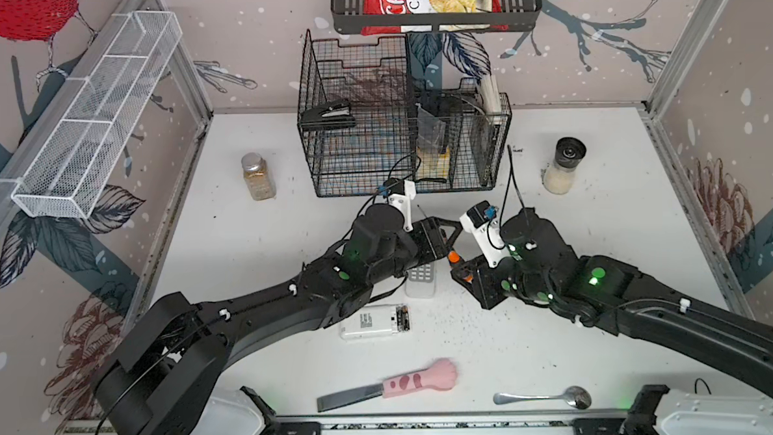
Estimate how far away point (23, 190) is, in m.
0.65
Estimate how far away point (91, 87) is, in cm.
78.6
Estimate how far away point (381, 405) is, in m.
0.79
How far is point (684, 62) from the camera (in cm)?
113.9
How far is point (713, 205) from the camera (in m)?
1.05
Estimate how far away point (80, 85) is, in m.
0.77
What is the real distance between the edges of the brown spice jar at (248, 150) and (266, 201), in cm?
12.6
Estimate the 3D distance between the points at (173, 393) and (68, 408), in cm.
53.8
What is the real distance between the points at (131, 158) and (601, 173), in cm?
103.0
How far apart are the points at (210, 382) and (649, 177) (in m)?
1.01
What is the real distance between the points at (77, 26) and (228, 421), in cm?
70.0
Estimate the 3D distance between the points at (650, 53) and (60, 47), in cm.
123.0
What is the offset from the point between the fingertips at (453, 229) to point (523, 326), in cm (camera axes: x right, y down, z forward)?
13.5, 19.0, 5.9
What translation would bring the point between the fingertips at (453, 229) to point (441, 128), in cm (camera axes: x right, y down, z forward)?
-0.7, -18.3, 17.0
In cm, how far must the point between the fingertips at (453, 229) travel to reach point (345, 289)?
25.7
